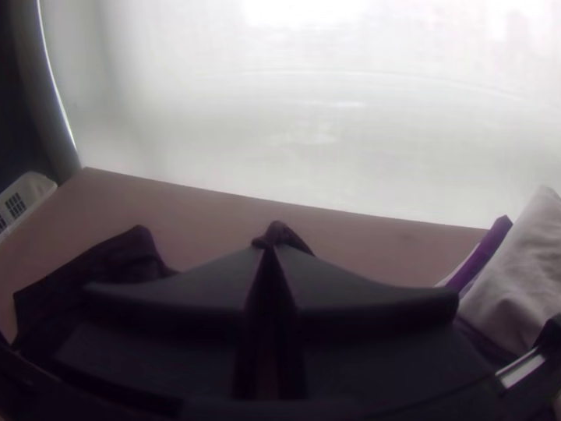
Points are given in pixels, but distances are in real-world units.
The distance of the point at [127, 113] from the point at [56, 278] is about five hundred thirty-five millimetres.
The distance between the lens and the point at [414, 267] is three hundred thirty-eight millimetres.
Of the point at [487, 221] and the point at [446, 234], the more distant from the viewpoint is the point at [487, 221].
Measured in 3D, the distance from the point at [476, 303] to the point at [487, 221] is four hundred sixty-five millimetres.
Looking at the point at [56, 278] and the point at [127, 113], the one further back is the point at [127, 113].
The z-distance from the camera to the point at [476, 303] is one hundred fifty-three millimetres.
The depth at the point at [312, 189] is six hundred five millimetres.
